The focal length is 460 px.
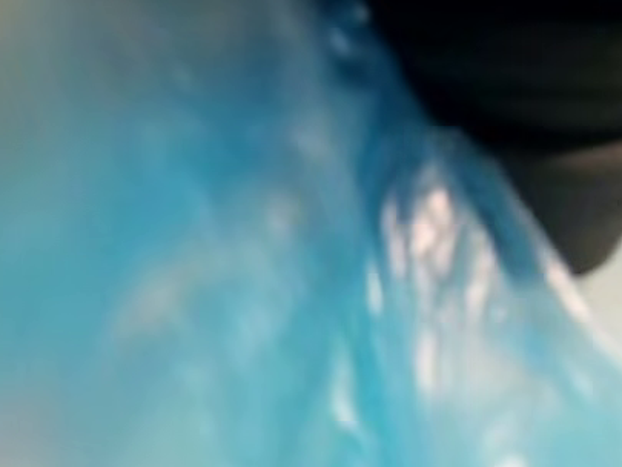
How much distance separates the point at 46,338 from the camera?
12.7 centimetres

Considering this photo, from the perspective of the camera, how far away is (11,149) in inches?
5.36

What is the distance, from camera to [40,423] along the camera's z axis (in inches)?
4.79

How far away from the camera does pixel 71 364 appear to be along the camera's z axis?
12.7 centimetres

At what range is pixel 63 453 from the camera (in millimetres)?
122
